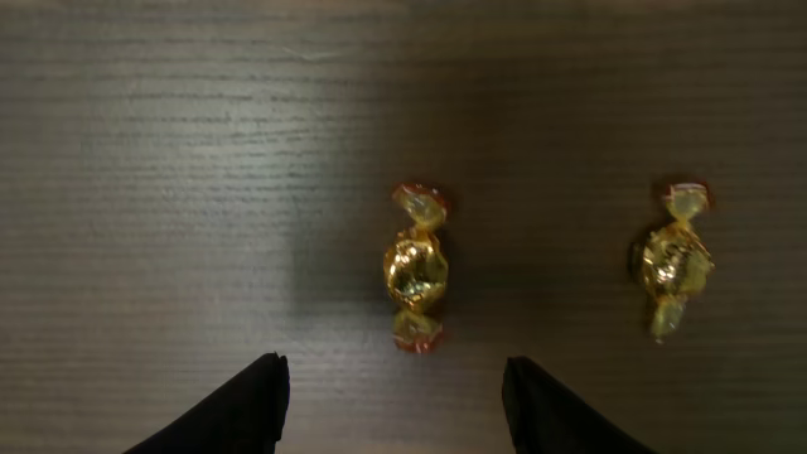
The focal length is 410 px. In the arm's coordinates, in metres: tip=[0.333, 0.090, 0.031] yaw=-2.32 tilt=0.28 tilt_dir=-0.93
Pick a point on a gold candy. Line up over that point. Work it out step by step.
Gold candy: pixel (416, 267)
Spot straight below the gripper: (397, 303)
Error right in the image ≈ 0.005 m
Error up in the image ≈ 0.013 m
Image right, in the arm's axes = (cos(yaw), sin(yaw)) = (cos(-2.32), sin(-2.32)) = (-0.681, -0.732)
Image up, in the arm's axes = (-sin(yaw), cos(yaw)) = (0.732, -0.681)
Move = error right × image right + error up × image up = 0.005 × (-0.681, -0.732) + 0.013 × (0.732, -0.681) = (0.006, -0.013) m
New position = tip + move = (0.333, 0.090) + (0.006, -0.013) = (0.339, 0.077) m
Length of the move = √(0.006² + (-0.013)²) = 0.014 m
Lined up before moving (within 0.02 m)? 0.014 < 0.02, so yes
